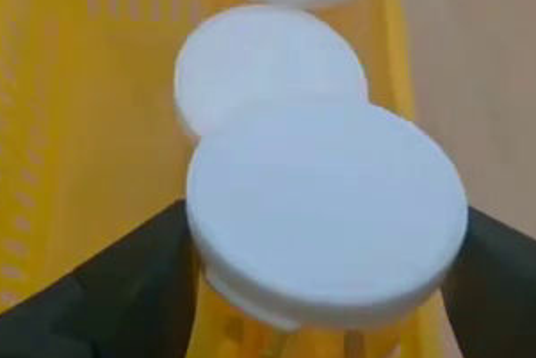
1. Determine the physical width of the white cap at pixel [326, 203]. I need it in centimeters. Answer in a sentence.
The white cap at pixel [326, 203] has a width of 4.4cm.
2. Hey, which is nearer the camera, the basket or the white cap at pixel [326, 203]? Answer in a sentence.
Checking the basket against the white cap at pixel [326, 203], the one with less depth is the white cap.
